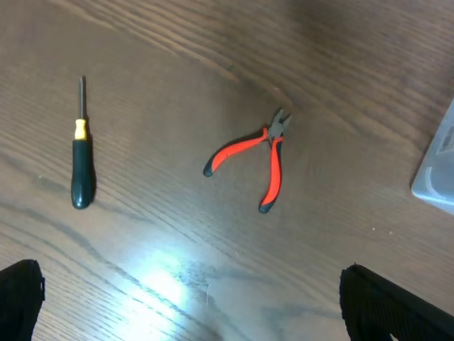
**Check whether the screwdriver at pixel (83, 170) lies right of the TCP.**
no

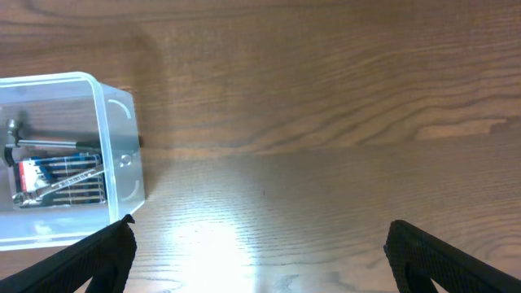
**Check whether the container at pixel (69, 108) lies right of the TCP.**
no

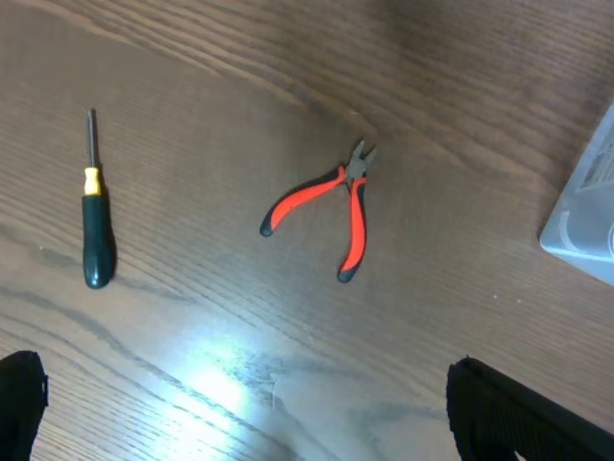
**Check whether the screwdriver at pixel (97, 250) lies right of the TCP.**
no

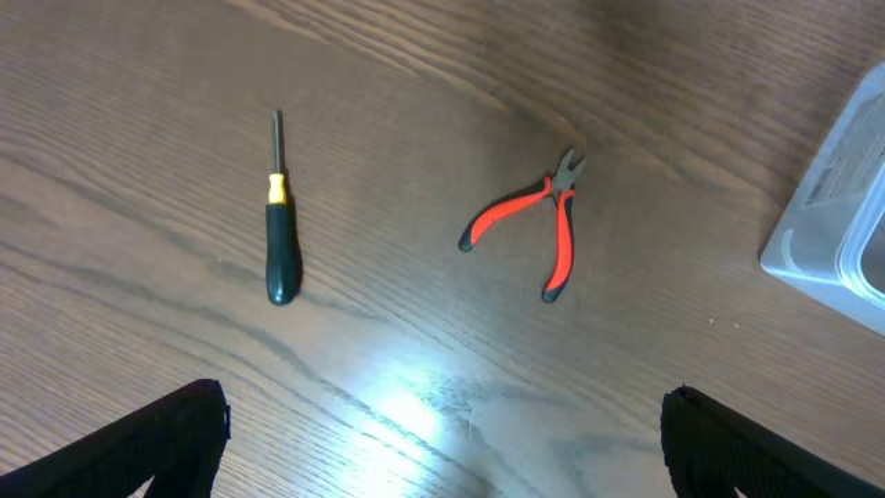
**Check whether the screwdriver at pixel (284, 255) lies right of the TCP.**
no

